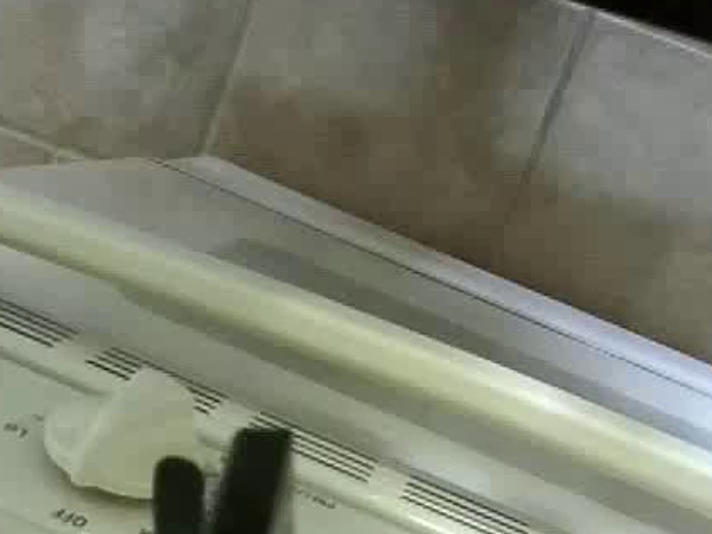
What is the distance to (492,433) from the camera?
1.493 ft

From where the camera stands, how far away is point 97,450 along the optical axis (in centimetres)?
36.0

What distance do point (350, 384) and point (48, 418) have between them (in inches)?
4.65

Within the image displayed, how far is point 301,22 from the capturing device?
1156 millimetres

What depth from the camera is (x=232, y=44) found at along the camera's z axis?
117.0 centimetres

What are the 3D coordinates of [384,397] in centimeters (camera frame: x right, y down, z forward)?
(1.1, 4.9, 45.8)

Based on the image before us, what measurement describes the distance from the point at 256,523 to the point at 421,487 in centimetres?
30.9

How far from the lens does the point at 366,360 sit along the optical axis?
0.447 metres

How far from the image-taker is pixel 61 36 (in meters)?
1.201

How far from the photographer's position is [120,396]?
373 millimetres

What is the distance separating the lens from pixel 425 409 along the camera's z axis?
1.500 feet

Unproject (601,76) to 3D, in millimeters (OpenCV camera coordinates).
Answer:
(218, -168, 1110)

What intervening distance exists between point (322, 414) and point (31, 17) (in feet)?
2.826

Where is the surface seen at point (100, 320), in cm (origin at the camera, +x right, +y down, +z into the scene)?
(-9.4, 2.0, 45.9)

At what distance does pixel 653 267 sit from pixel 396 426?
715 millimetres

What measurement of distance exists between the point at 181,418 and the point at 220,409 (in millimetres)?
52

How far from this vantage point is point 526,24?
1.117 meters
